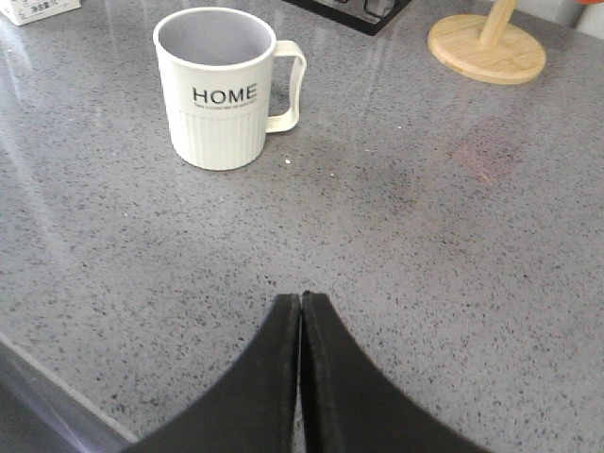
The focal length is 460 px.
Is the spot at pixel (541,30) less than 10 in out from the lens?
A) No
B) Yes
A
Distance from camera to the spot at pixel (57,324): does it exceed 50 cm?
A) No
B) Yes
A
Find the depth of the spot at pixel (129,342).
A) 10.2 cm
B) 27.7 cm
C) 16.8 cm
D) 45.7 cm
B
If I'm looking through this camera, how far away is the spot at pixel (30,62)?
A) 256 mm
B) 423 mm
B
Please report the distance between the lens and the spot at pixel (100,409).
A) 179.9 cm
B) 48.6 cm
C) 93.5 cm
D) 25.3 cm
D
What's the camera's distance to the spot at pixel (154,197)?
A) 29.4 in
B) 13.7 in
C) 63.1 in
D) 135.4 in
B
